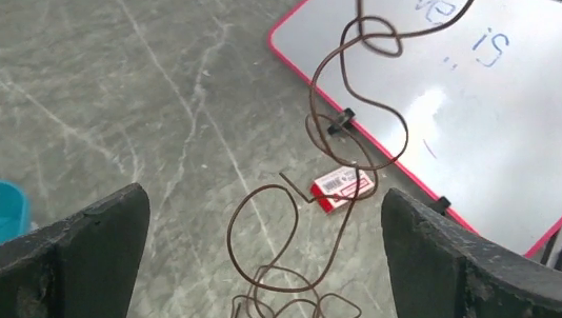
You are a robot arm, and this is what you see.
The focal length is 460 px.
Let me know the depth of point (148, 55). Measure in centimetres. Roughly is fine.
54 cm.
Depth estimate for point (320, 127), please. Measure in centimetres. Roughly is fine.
57 cm.
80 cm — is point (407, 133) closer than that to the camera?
Yes.
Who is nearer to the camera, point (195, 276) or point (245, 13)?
Point (195, 276).
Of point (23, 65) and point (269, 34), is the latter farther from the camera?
Yes.
